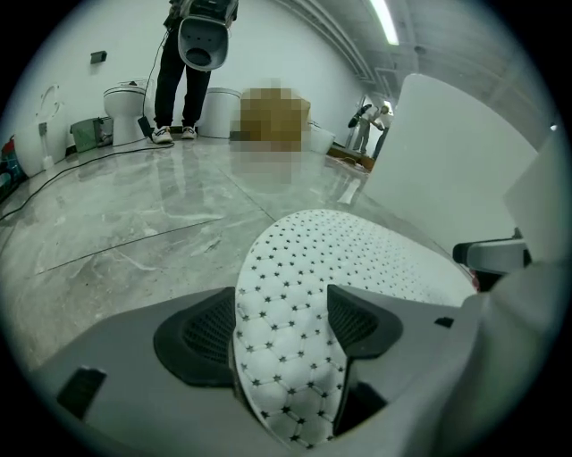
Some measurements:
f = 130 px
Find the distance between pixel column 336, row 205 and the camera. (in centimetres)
31.7

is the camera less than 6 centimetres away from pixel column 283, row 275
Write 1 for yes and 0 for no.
0

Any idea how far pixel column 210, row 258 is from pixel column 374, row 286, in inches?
7.4

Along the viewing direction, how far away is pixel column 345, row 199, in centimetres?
38.3

